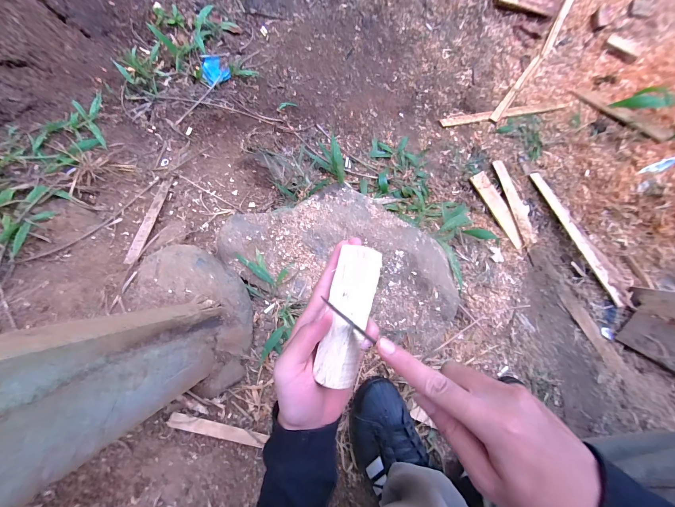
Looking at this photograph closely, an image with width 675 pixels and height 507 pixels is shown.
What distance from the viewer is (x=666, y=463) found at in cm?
30.3

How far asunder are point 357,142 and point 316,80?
0.224 m

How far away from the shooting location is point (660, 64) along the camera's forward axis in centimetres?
97.3

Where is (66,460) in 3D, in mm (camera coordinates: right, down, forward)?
(-184, 140, 194)

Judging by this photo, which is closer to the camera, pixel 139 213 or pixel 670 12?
pixel 139 213

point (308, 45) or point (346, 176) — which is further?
point (308, 45)

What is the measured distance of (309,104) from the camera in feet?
2.492

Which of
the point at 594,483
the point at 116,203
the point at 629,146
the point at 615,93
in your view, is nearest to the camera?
the point at 594,483

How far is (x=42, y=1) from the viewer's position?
2.091 feet

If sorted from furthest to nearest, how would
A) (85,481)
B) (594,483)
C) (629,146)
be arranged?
(629,146), (85,481), (594,483)

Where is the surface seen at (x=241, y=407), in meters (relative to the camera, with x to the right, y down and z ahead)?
(-0.151, 0.242, 0.450)

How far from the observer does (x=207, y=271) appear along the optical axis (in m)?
0.427

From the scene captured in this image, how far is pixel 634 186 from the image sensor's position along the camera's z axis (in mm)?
742

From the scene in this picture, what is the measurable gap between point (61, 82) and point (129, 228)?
1.298ft

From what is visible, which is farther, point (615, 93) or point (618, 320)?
point (615, 93)

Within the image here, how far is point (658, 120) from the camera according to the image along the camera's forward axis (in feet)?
2.744

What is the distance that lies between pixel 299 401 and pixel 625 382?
82.5 cm

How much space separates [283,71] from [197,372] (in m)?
0.778

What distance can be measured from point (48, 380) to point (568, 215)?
3.287 feet

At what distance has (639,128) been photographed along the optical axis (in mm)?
822

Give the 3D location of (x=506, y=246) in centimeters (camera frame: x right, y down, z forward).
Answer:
(43.5, -1.8, 73.6)

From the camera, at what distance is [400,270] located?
491 millimetres

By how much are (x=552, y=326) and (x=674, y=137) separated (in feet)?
2.170
